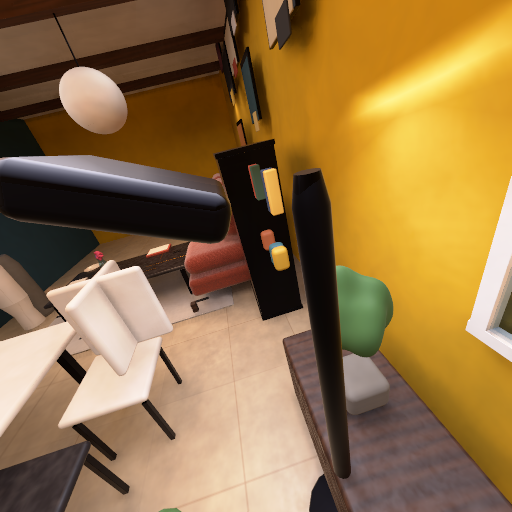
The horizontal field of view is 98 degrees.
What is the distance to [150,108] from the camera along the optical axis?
17.694 feet

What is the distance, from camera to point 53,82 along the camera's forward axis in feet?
12.162

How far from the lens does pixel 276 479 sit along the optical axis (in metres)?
1.196

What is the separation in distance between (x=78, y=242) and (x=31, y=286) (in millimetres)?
2806

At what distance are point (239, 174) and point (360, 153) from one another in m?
0.814

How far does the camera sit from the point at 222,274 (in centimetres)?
250.9

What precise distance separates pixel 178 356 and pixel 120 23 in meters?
3.934

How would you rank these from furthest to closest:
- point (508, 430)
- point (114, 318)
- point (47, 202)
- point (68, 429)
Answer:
point (68, 429)
point (114, 318)
point (508, 430)
point (47, 202)

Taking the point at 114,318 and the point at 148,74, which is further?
the point at 148,74

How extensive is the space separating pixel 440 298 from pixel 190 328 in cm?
217.8

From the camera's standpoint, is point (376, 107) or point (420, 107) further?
point (376, 107)

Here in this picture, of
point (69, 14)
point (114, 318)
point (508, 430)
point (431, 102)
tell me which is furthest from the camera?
point (69, 14)

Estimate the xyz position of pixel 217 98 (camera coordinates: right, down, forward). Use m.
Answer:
(-0.966, -3.952, 5.560)

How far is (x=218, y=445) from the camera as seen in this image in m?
1.395

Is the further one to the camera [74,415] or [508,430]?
[74,415]

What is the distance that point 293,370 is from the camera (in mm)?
1148

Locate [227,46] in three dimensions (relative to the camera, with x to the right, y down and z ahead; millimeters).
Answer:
(-376, -2766, 2925)

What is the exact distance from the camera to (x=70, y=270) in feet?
16.495

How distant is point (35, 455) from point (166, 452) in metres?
1.045

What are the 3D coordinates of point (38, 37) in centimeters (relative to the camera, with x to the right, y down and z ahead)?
(-252.1, -253.3, 256.8)

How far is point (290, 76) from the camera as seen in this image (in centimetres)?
171.6

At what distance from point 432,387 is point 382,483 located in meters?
0.683

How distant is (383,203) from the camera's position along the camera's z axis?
3.678 feet
